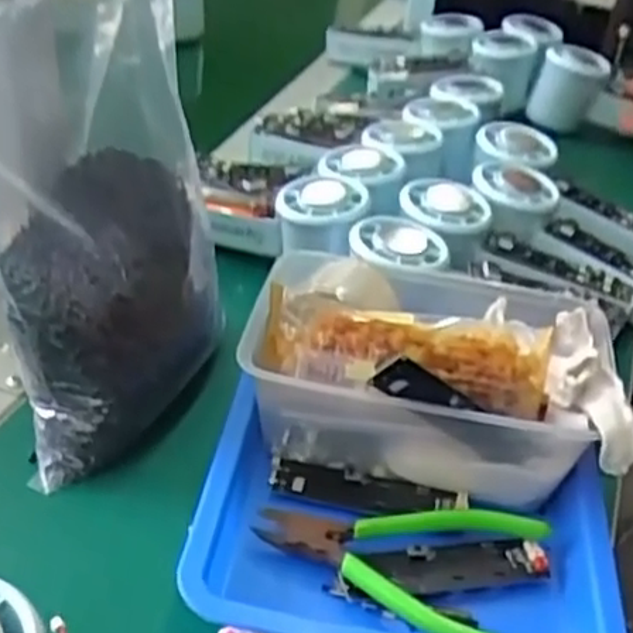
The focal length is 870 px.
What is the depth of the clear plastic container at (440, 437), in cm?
42.0
